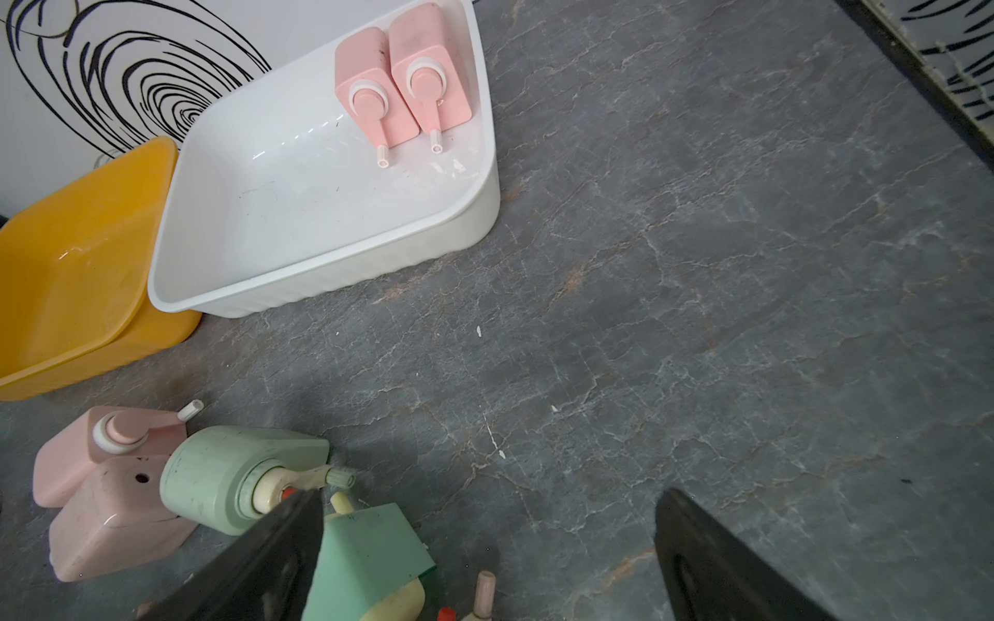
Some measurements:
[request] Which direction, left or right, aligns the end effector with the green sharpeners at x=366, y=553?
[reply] left
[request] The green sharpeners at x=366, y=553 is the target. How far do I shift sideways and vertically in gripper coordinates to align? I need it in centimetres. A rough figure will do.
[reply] left by 7; down by 11
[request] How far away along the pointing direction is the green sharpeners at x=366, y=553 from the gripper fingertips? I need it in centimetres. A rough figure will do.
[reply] 5
